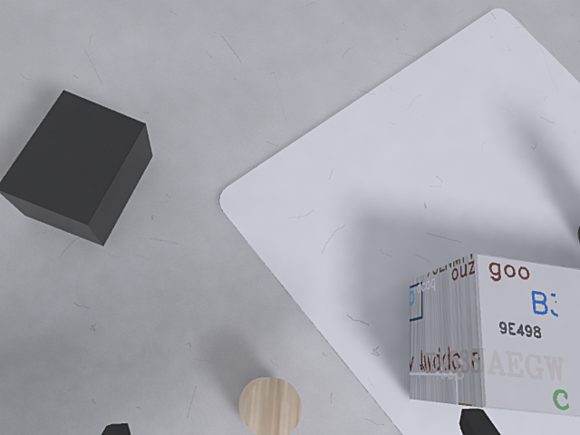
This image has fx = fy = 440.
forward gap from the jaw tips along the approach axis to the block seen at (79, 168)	3 inches.
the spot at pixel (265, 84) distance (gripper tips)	7 inches.
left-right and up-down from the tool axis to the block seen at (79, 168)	Left 3 inches, then up 2 inches.
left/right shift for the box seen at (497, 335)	Right 3 inches.
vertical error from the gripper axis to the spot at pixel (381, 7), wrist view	Up 4 inches.
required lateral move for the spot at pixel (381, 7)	Right.
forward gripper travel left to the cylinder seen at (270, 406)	1 inch.
